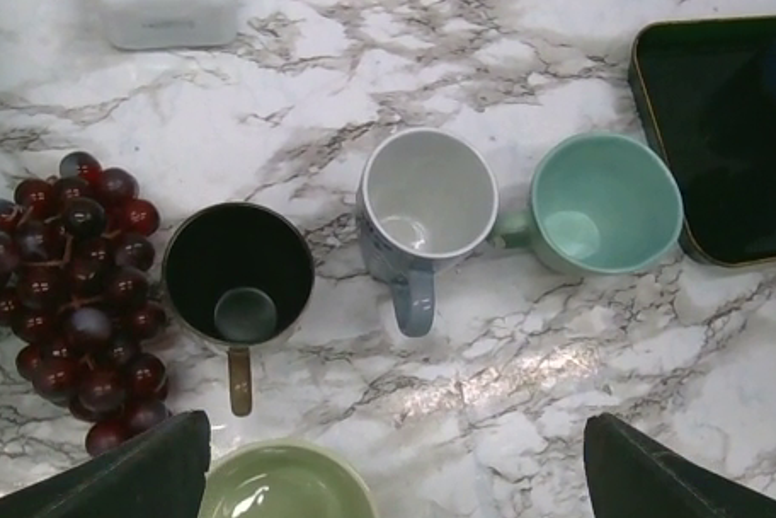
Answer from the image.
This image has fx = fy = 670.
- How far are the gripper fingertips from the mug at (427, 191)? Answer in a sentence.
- It's 9.9 inches.
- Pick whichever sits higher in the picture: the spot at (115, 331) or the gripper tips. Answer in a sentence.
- In the picture, the spot at (115, 331) appears higher than the gripper tips.
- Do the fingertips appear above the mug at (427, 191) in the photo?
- No.
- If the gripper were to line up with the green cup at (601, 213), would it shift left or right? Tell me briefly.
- Confirmed: right.
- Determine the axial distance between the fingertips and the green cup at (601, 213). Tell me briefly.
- 10.2 inches along the approach axis.
